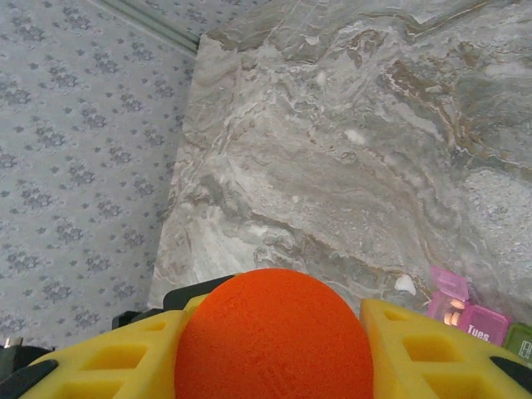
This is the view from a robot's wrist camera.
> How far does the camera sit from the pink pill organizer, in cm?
27.6 centimetres
